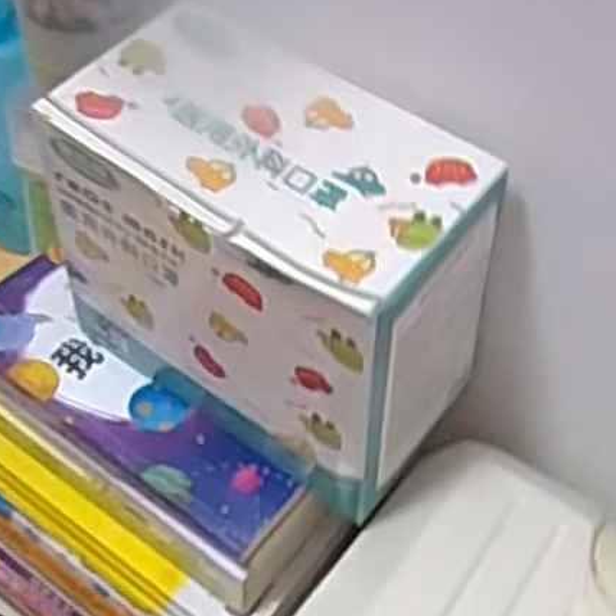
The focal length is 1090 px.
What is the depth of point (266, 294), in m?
0.462
